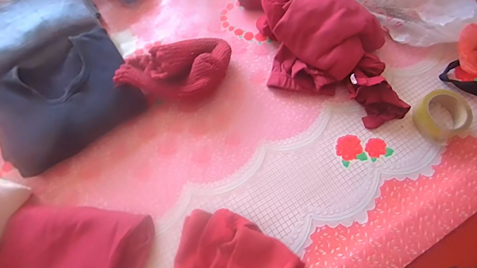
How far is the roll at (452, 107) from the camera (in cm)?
61.5
